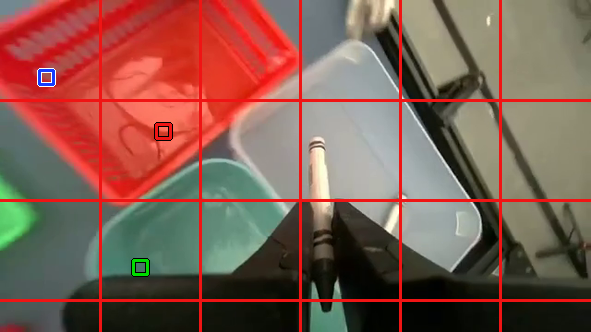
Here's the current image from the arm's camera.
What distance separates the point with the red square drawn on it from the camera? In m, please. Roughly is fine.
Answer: approx. 0.22 meters
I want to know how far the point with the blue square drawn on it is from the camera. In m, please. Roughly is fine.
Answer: approx. 0.19 meters
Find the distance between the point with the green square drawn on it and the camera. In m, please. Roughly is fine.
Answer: approx. 0.21 meters
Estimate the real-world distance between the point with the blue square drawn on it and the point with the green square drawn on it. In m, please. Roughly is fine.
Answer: approx. 0.14 meters
